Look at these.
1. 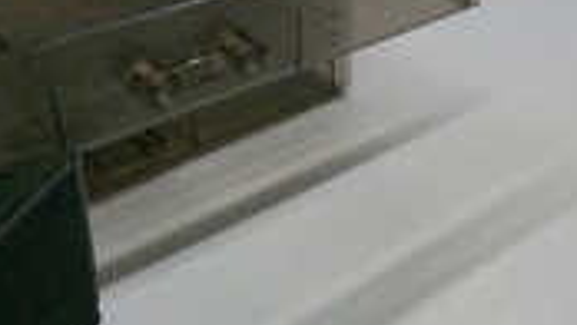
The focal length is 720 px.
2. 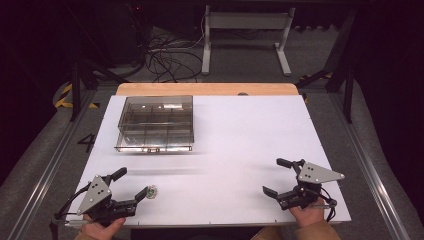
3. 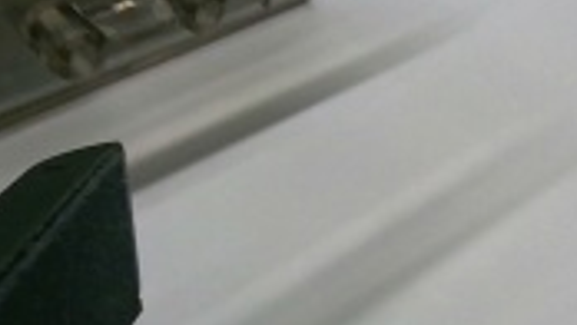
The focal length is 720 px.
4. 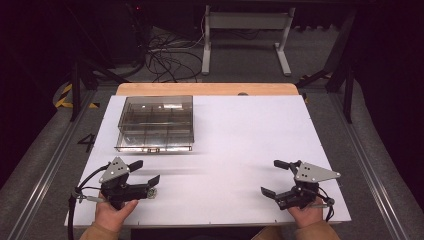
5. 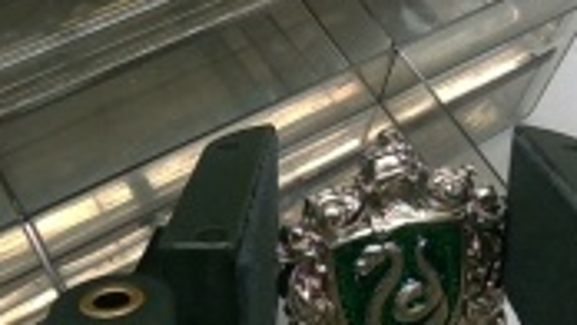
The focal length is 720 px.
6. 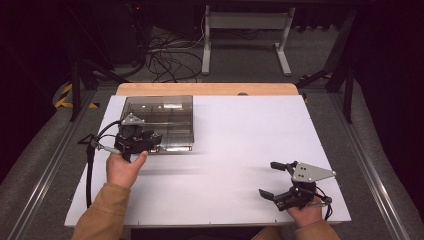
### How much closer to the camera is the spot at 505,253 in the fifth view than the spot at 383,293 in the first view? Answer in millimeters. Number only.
127

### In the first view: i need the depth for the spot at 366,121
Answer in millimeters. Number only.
329

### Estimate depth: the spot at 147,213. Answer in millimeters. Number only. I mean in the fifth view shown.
213

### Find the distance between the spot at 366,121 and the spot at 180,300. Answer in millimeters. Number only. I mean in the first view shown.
131

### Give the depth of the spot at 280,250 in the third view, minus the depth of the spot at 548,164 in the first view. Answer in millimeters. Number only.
-86

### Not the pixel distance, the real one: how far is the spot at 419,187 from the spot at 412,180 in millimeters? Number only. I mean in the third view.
3

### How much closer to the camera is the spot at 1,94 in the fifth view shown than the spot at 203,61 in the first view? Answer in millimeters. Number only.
83

